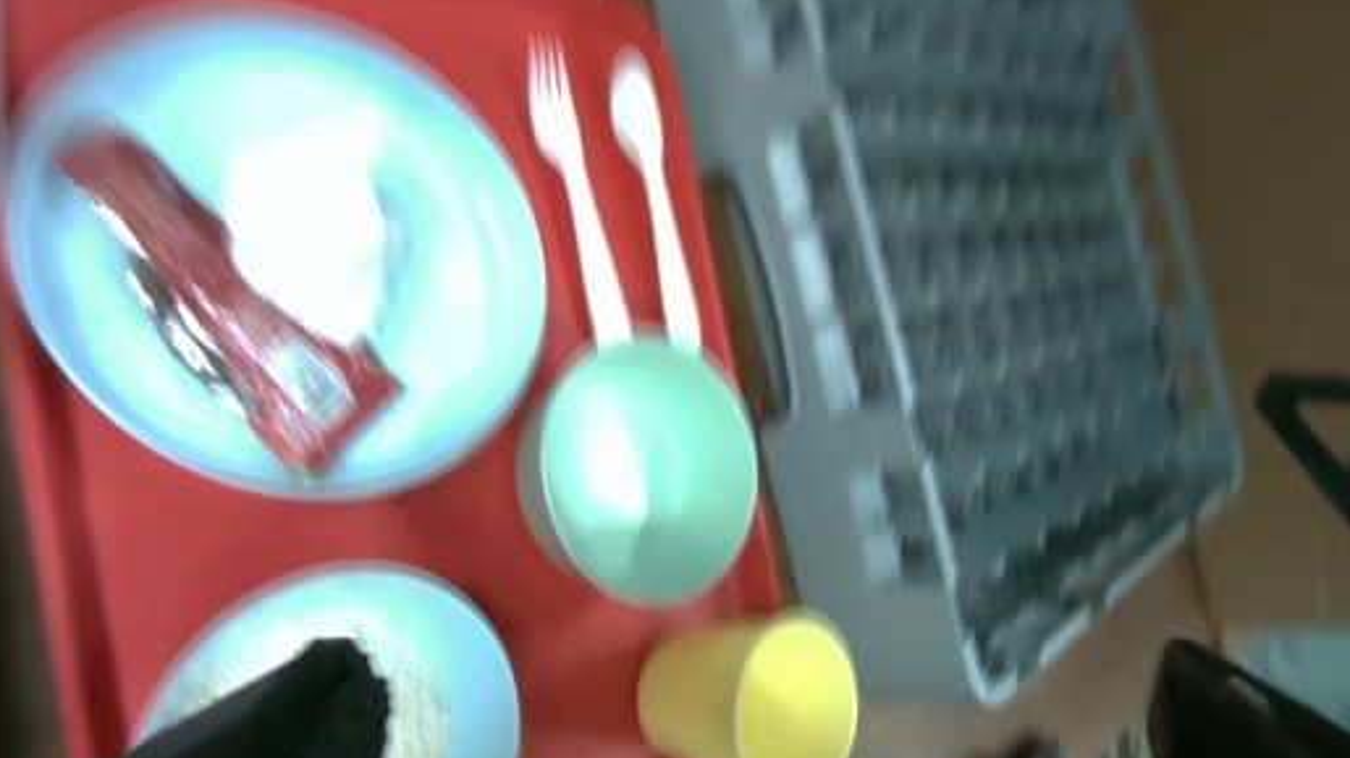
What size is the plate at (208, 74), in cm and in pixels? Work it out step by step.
Physical span: about 18.6 cm
Opposite edges: (276, 9), (276, 494)
Span in pixels = 494 - 9 = 485 px
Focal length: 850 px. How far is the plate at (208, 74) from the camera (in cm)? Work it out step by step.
Distance = focal length * physical span / span in pixels = 850 * 18.6 / 485 = 32.6 cm
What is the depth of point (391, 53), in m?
0.372
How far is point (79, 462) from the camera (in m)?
0.275
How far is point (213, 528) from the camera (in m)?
0.297
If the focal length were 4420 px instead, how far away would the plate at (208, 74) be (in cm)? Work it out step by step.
Distance = focal length * physical span / span in pixels = 4420 * 18.6 / 485 = 169.5 cm
